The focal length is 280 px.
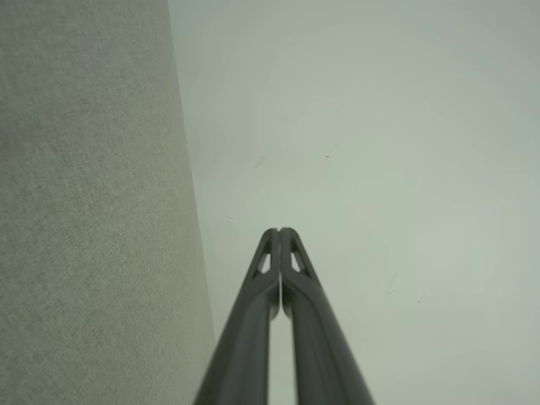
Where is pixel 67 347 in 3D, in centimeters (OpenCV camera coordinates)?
(-11.4, 8.2, 15.3)

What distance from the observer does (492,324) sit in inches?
31.27

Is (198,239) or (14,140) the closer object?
(14,140)

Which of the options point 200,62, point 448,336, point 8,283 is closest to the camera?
point 8,283

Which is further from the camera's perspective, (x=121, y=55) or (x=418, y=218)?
(x=418, y=218)

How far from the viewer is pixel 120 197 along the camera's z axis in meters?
0.198

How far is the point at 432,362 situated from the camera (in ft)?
2.877

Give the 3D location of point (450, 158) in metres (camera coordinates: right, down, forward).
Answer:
(0.399, -0.097, 0.604)

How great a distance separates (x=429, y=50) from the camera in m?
0.514

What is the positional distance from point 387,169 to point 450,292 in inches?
16.56

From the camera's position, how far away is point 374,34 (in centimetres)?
50.8

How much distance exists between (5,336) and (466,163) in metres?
0.753

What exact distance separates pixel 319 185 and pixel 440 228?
0.323 meters

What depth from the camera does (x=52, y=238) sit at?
143 millimetres

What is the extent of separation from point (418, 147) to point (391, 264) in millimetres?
313

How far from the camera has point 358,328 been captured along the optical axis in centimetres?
84.6

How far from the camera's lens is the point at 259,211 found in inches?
27.12

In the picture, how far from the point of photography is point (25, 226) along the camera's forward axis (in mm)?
128

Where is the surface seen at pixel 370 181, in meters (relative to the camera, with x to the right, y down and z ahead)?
(0.231, -0.049, 0.636)

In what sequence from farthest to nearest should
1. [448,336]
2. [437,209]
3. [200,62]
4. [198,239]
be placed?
[448,336] → [437,209] → [200,62] → [198,239]

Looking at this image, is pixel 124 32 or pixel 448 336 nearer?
pixel 124 32

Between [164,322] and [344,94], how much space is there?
510 millimetres

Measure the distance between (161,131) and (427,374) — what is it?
3.587ft
